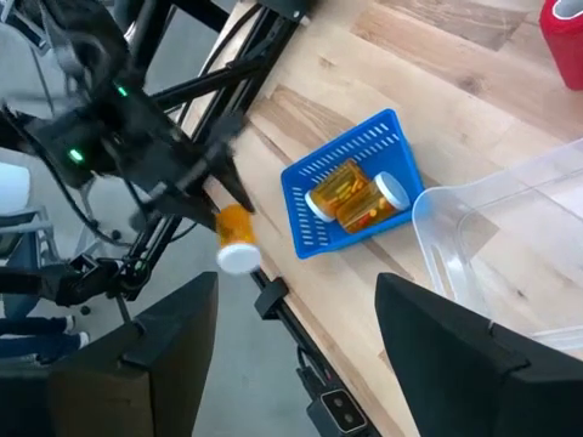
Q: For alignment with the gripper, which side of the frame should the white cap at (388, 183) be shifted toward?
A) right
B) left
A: B
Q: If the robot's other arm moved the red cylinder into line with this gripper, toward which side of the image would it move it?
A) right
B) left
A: B
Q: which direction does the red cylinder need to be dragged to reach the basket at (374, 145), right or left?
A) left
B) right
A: A
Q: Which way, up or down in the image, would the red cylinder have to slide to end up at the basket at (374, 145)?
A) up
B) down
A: B
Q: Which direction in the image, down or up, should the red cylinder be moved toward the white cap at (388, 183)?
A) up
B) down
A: B
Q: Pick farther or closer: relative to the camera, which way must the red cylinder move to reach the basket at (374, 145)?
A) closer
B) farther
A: B
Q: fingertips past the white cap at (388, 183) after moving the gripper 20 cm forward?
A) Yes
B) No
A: B
